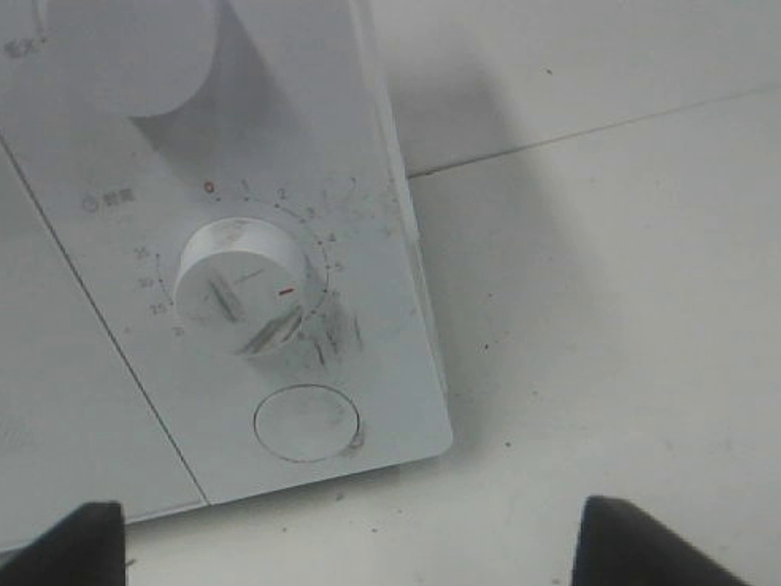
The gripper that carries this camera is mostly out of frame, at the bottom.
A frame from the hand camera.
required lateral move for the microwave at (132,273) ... left
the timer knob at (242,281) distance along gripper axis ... 10.6 cm
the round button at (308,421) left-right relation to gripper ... left
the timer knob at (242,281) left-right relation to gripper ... left
